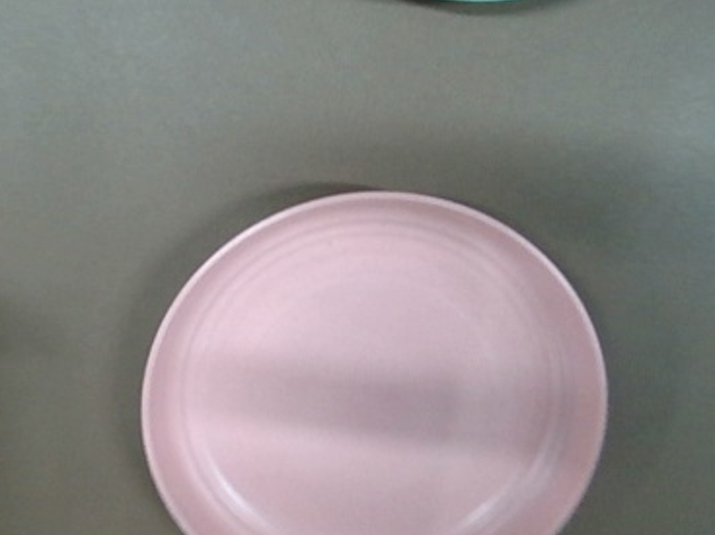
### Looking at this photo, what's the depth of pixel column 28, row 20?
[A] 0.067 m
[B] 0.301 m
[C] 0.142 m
[B]

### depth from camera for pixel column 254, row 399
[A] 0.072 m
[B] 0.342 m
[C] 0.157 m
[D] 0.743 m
[B]

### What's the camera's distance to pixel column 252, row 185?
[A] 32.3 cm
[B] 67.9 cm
[A]

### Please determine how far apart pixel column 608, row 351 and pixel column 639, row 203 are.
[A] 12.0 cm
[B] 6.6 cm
[B]

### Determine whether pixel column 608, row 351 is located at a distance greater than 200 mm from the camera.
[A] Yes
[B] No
[A]

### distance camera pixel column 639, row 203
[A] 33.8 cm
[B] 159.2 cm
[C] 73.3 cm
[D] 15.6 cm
[A]

